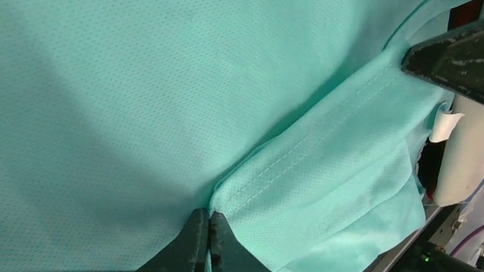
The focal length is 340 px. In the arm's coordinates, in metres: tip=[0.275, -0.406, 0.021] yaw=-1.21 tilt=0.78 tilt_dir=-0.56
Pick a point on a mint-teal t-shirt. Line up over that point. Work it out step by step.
Mint-teal t-shirt: pixel (109, 97)
Where the gripper would land: (203, 217)
Error right in the picture: about -0.036 m
Error up in the picture: about 0.057 m
Picture right, in the arm's axes = (cos(yaw), sin(yaw)) = (cos(-1.21), sin(-1.21)) = (0.353, -0.936)
Picture up, in the arm's axes = (-sin(yaw), cos(yaw)) = (0.936, 0.353)
Move = error right * picture right + error up * picture up = -0.036 * (0.353, -0.936) + 0.057 * (0.936, 0.353) = (0.041, 0.054) m
Target = tip + move = (0.275, -0.406) + (0.041, 0.054) = (0.316, -0.352) m
Length of the move = sqrt(0.041^2 + 0.054^2) = 0.068 m
Lined up before moving (within 0.02 m)? 0.068 >= 0.02, so no
